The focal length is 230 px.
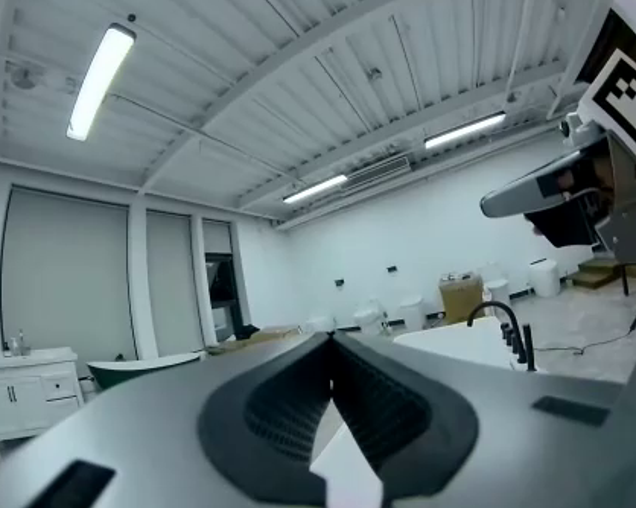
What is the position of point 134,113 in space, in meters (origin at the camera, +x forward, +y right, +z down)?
(1.546, -1.716, -1.232)

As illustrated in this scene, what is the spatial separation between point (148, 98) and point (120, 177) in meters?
1.336

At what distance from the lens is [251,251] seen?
4.331 m

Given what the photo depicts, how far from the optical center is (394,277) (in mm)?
4153

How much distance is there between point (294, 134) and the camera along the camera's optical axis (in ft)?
8.244

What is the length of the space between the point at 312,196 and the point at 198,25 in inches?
140.66

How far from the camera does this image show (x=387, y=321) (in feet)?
13.618

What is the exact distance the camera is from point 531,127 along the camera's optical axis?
2.561 metres

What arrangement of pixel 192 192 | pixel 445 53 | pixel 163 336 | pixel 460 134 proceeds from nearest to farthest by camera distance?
pixel 445 53 < pixel 460 134 < pixel 163 336 < pixel 192 192

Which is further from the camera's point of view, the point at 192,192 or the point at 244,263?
the point at 244,263

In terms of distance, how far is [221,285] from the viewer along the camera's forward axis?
3.894m

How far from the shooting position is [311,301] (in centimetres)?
499.5

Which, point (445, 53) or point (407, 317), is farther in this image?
point (407, 317)

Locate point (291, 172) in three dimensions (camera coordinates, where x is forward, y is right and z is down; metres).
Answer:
(3.342, -0.414, -1.240)

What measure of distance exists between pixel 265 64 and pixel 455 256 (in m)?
3.903

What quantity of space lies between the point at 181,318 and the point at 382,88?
3901mm

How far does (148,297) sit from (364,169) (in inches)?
140.73

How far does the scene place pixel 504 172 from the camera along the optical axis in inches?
123.20

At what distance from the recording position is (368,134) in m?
2.735

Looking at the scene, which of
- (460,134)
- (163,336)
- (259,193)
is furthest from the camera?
(259,193)

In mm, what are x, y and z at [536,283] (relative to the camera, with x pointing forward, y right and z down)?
(2752, 3357, 576)

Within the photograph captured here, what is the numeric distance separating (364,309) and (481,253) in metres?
2.235

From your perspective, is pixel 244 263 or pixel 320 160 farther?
pixel 244 263
